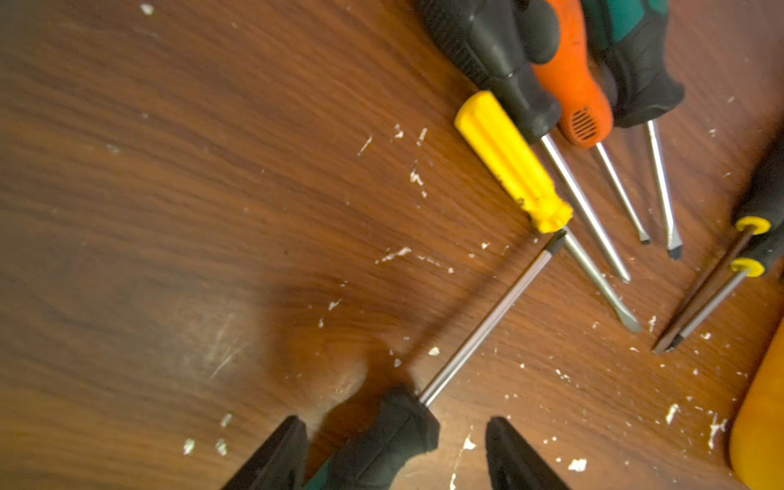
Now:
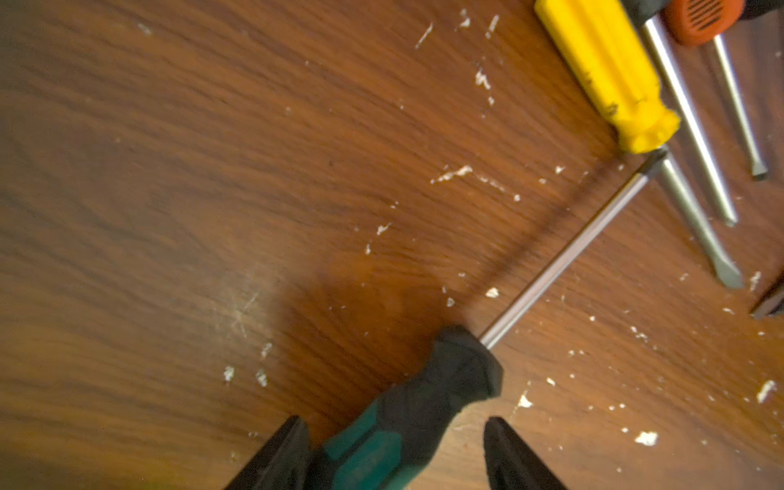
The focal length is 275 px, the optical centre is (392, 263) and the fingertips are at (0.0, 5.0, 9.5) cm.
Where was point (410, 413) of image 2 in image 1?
[357, 471]
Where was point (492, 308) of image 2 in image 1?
[434, 364]
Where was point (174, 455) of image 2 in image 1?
out of view
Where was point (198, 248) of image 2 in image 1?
[160, 334]
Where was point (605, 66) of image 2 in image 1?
[511, 173]
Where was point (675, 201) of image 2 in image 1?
[581, 266]
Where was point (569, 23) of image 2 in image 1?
[480, 141]
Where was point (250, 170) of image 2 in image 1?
[210, 262]
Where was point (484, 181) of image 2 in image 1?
[422, 259]
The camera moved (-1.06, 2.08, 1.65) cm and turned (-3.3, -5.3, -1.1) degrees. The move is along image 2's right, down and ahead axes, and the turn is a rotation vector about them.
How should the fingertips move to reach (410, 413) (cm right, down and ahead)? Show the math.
Match in image 1: (357, 471)
Lens distortion: small, but non-square pixels can throw off triangulation
Depth ≈ 8.3 cm
Right of the camera ≈ 0.5 cm
Down from the camera ≈ 4.2 cm
From the fingertips = (right, down, depth) - fingertips = (0.5, 4.2, 8.3) - (0.0, 5.0, 9.5) = (0.5, -0.8, -1.2) cm
If I closed now, would that point be between the fingertips? maybe
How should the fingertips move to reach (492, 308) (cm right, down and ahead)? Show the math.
Match in image 1: (434, 364)
Lens distortion: small, but non-square pixels can throw off triangulation
Depth ≈ 11.6 cm
Right of the camera ≈ 4.2 cm
Down from the camera ≈ 1.7 cm
From the fingertips = (right, down, depth) - fingertips = (4.2, 1.7, 11.6) - (0.0, 5.0, 9.5) = (4.2, -3.3, 2.1) cm
If I closed now, would that point be between the fingertips? no
